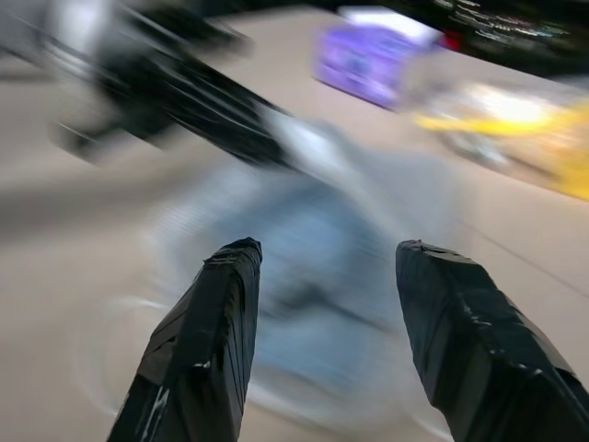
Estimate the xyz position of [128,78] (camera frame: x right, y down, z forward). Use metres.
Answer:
(-0.076, -0.067, 0.168)

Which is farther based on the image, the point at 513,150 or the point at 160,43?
the point at 513,150

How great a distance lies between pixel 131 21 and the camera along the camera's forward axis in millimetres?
159

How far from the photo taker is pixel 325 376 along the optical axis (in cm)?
16.6

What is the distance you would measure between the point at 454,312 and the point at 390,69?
36.8 cm

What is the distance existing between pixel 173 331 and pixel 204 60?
0.483ft

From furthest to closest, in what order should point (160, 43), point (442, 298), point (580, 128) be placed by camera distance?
point (580, 128), point (160, 43), point (442, 298)

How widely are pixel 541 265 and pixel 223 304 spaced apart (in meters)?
0.249

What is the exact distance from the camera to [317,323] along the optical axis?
0.187 m

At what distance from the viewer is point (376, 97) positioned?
0.402 metres

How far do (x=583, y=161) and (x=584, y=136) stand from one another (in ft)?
0.069

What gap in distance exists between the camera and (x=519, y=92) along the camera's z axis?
30.9 centimetres

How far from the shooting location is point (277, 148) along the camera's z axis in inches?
6.73

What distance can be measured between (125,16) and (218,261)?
0.139 meters

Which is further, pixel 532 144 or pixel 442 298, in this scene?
pixel 532 144

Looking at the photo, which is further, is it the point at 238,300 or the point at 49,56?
the point at 49,56

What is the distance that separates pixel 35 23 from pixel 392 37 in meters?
0.333

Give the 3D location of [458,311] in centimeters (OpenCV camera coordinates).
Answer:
(2.9, 1.6, 6.3)

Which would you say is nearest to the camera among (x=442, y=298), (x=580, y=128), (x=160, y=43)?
(x=442, y=298)

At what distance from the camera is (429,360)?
0.243ft

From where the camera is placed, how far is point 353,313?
0.192 m

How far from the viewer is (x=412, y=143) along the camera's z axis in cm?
35.2

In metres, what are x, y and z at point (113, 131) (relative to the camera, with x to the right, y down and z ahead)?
(-0.090, -0.046, 0.183)
